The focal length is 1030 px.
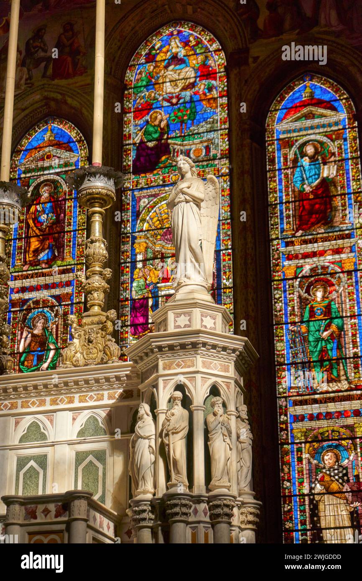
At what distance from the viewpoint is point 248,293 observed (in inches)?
544

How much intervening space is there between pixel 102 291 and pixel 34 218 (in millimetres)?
6579

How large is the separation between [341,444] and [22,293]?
17.7 feet

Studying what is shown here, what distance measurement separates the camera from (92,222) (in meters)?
9.88

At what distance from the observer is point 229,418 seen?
8219 mm

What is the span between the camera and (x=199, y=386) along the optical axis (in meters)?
8.12

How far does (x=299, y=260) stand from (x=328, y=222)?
2.23ft

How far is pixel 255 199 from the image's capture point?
1462 cm

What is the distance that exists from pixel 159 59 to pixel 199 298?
28.9ft

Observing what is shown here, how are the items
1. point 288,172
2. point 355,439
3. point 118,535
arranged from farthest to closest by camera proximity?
point 288,172, point 355,439, point 118,535

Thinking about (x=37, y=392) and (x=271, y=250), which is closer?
(x=37, y=392)

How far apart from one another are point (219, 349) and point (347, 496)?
4.78 meters

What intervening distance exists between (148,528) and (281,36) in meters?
9.84

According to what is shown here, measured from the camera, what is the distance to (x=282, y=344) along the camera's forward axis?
1370 cm

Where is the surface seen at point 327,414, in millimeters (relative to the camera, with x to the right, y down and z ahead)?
(1831, 1553, 12961)

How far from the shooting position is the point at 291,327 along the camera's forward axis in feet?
45.2

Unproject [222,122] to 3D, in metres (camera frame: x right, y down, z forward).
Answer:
(0.62, -2.51, 15.48)

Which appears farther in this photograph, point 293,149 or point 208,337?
point 293,149

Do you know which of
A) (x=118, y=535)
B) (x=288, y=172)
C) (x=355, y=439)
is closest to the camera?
(x=118, y=535)

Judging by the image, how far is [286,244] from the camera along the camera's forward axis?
14.4 metres

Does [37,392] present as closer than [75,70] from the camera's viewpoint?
Yes

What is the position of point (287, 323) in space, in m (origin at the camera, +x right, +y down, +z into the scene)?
(1.43, 0.44, 13.80)

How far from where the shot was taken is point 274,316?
45.6 ft
